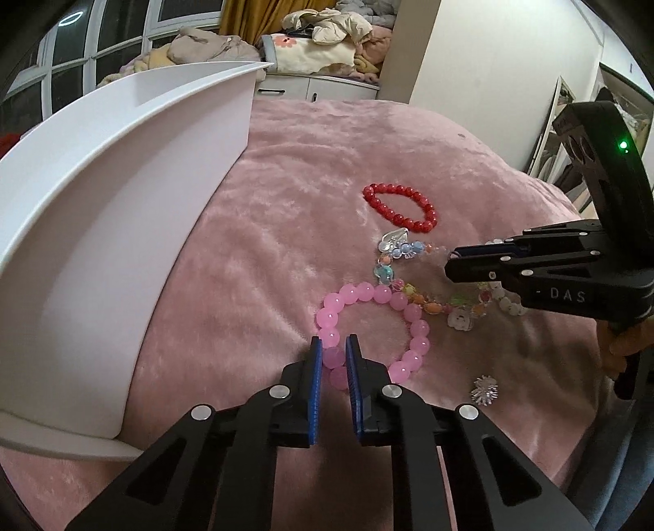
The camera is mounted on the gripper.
Question: For the log: distance between the small silver brooch at (484, 390) and the pink plush blanket at (311, 229)?
Answer: 16.1 cm

Question: distance camera the white tray at (123, 184)
Answer: 6.2 cm

Question: How much extra depth does the pink plush blanket at (311, 229) have over the small silver brooch at (484, 390)?
Answer: 5.1 cm

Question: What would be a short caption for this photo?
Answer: Beaded bracelets on a pink plush blanket between two grippers

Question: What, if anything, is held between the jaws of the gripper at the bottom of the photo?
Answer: Nothing is clearly held

Question: I'd like the distance from the camera to pixel (306, 389).
Answer: 8.0 cm

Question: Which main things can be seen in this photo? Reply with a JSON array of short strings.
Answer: ["pink plush blanket", "white tray or tub", "red beaded bracelet", "pink beaded bracelet", "multicoloured beaded bracelet", "silver flower-like ornament", "black gripper at the bottom", "second black gripper device on the right", "pile of fabric", "window", "yellow curtain"]

